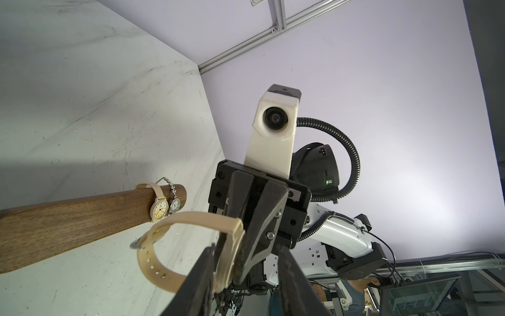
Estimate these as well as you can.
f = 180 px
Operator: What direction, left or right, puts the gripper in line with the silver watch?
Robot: left
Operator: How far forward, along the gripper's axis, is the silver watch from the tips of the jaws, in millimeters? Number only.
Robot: 193
